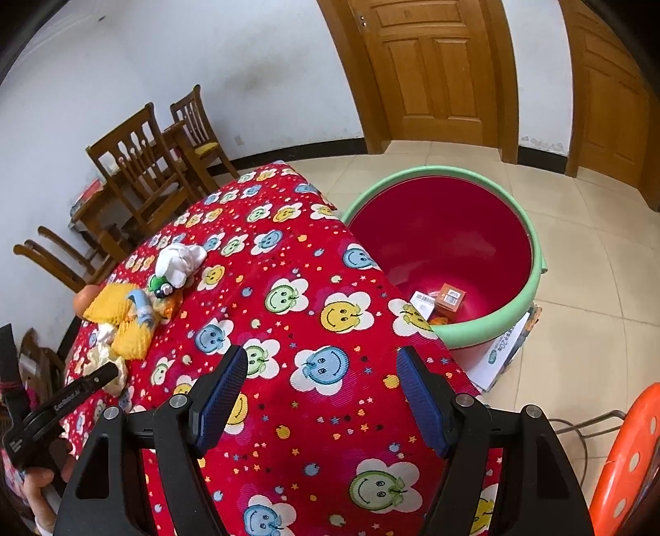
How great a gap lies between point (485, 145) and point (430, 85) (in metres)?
0.539

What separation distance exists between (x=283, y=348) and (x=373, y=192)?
9.54 inches

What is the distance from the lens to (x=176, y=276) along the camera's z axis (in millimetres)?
241

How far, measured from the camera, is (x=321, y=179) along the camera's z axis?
1.532 m

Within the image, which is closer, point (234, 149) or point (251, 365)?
point (251, 365)

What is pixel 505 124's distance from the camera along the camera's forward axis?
0.942m

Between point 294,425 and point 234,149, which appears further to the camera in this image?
point 234,149

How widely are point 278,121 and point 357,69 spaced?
0.753 meters

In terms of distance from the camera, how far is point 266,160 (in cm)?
197.2

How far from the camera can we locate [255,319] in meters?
0.205

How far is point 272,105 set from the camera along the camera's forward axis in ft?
4.946

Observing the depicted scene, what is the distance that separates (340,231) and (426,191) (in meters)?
0.171

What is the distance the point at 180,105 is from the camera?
4.423 feet

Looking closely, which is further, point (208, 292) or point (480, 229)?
point (480, 229)

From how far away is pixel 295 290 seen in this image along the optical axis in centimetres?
21.1

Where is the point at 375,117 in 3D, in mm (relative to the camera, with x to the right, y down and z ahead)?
(330, -1055, 1372)

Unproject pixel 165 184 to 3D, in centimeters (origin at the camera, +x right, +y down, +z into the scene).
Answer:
(-83.3, -51.5, 108.3)

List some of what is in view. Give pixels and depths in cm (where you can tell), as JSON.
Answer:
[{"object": "tiled floor", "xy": [578, 363]}, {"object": "orange stool", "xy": [627, 462]}, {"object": "small box", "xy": [450, 299], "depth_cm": 40.3}]
